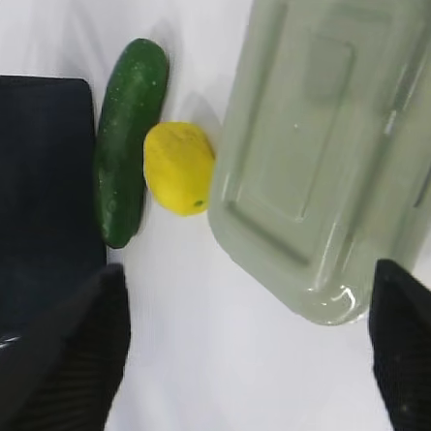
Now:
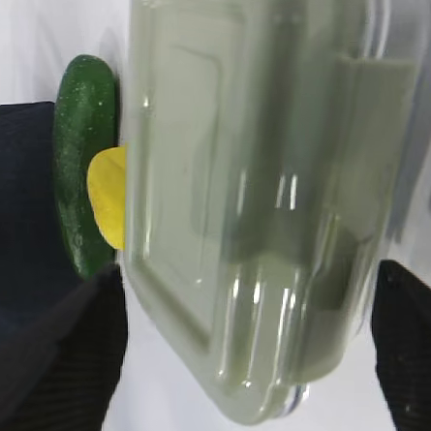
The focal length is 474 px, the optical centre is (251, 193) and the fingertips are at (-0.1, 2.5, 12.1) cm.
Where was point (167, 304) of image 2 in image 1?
[262, 239]
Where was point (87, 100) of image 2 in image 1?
[144, 78]
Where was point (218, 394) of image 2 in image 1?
[307, 304]
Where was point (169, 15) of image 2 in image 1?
[304, 8]
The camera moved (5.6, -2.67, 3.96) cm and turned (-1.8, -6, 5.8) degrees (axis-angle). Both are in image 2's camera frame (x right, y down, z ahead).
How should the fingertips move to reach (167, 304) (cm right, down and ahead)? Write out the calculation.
Match in image 1: (262, 239)
Lens distortion: small
Corrected for the turn = (262, 239) rotated by (1.8, 6, -5.8) degrees = (316, 220)
Parallax in x = 316 - 167 = 149 px
Pixels from centre = 316 - 251 = 65 px
Depth = (focal length × move right - pixels from centre × move ahead) / parallax = (474 × 5.6 - 65 × 3.96) / 149 = (2654.4 - 257.4) / 149 = 2397 / 149 = 16.1 cm
Right of the camera = (x - centre x) × depth / focal length = (167 - 251) × 16.1 / 474 = -2.9 cm
Down from the camera = (y - centre y) × depth / focal length = (304 - 193) × 16.1 / 474 = 3.8 cm
From the fingertips = (right, down, depth) - fingertips = (-2.9, 3.8, 16.1) - (-0.1, 2.5, 12.1) = (-2.8, 1.3, 4.0) cm
Between the fingers? no
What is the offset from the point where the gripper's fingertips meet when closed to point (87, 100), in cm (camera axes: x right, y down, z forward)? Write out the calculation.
Match in image 1: (144, 78)
Lens distortion: small
Corrected for the turn = (144, 78) rotated by (1.8, 6, -5.8) degrees = (183, 73)
Parallax in x = 183 - 87 = 96 px
Pixels from centre = 183 - 251 = -68 px
Depth = (focal length × move right - pixels from centre × move ahead) / parallax = (474 × 5.6 - (-68) × 3.96) / 96 = (2654.4 - (-269.28)) / 96 = 2923.68 / 96 = 30.5 cm
Right of the camera = (x - centre x) × depth / focal length = (87 - 251) × 30.5 / 474 = -10.6 cm
Down from the camera = (y - centre y) × depth / focal length = (100 - 193) × 30.5 / 474 = -6.0 cm
From the fingertips = (right, down, depth) - fingertips = (-10.6, -6.0, 30.5) - (-0.1, 2.5, 12.1) = (-10.5, -8.5, 18.4) cm
Between the fingers? no
